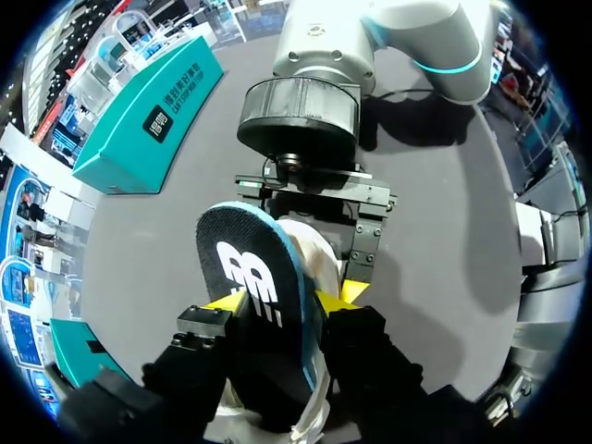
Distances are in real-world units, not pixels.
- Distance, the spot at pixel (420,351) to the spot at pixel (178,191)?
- It comes to 40.0 centimetres.
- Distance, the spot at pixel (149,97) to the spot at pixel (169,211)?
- It comes to 20.6 centimetres.
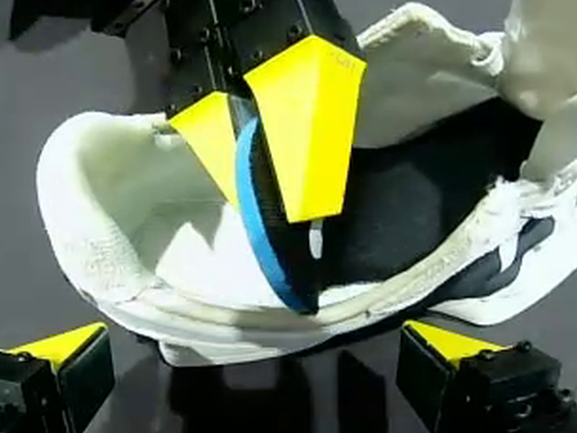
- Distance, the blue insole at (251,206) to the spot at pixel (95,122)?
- It comes to 4.3 centimetres.
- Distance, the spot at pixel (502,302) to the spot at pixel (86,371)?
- It comes to 17.4 centimetres.
